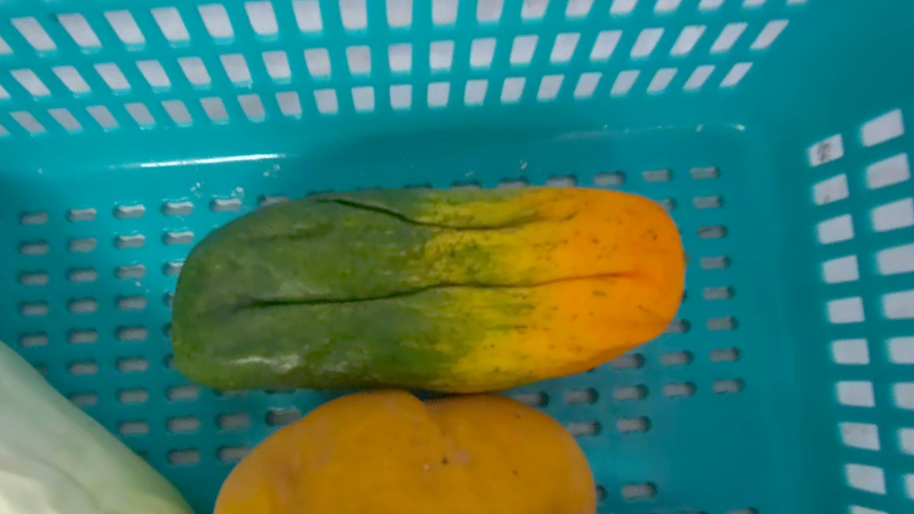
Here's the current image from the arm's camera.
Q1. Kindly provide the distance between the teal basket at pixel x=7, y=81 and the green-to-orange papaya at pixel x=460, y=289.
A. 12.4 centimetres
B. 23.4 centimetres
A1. A.

